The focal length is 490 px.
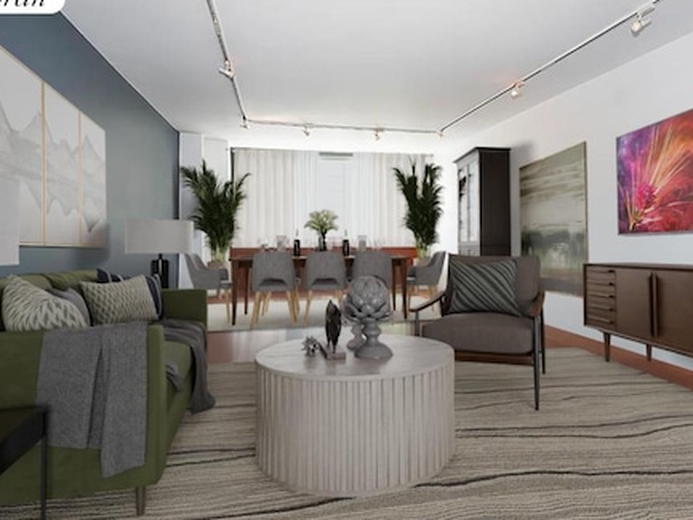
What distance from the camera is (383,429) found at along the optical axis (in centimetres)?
190

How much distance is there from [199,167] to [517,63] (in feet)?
17.8

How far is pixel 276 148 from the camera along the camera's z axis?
930 cm

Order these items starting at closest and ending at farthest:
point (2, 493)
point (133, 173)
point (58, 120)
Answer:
point (2, 493) < point (58, 120) < point (133, 173)

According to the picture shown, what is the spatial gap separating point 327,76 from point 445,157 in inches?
177

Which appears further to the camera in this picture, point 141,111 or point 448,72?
point 141,111

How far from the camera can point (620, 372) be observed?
3541 millimetres

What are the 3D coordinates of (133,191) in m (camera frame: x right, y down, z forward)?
(-2.34, -0.77, 5.82)

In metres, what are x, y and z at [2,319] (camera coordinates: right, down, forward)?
(-1.39, 0.24, 2.19)

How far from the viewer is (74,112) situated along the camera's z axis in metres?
4.07

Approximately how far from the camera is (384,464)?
75.3 inches

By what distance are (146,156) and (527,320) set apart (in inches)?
203

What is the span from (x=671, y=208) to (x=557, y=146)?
1.92 metres

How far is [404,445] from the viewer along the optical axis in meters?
1.93

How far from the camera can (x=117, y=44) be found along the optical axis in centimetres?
444

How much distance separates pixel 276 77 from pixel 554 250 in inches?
142

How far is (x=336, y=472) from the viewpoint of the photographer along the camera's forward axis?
75.3 inches

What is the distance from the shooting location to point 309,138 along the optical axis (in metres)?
8.25

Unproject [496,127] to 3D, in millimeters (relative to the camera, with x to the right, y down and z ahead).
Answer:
(2203, -1935, 6960)

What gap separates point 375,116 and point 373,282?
4749mm

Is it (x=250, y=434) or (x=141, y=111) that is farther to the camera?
(x=141, y=111)

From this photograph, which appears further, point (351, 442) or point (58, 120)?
point (58, 120)

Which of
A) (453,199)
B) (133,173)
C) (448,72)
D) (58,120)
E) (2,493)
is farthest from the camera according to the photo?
(453,199)
